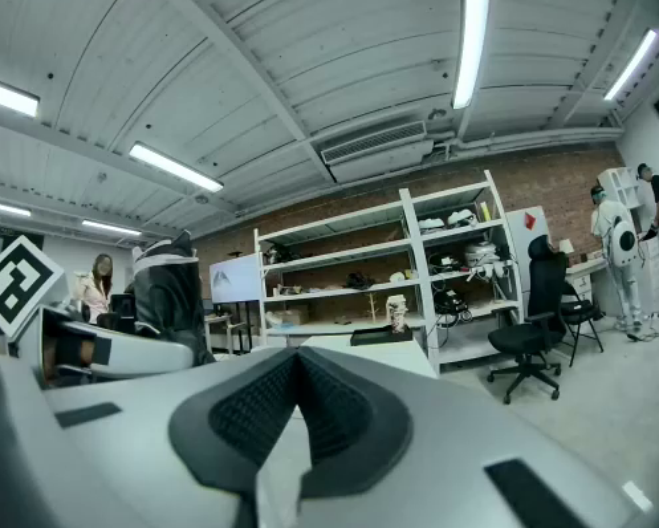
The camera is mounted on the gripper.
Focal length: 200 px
Question: The umbrella seen at (169, 296) and the surface at (394, 276): which is further from the camera?
Answer: surface at (394, 276)

Question: Measure the straight-line distance from the surface at (387, 200) to the umbrella seen at (169, 296). Give it in cm.
Answer: 293

Question: How distant is the surface at (346, 289) from the surface at (259, 309), in cm?
Answer: 171

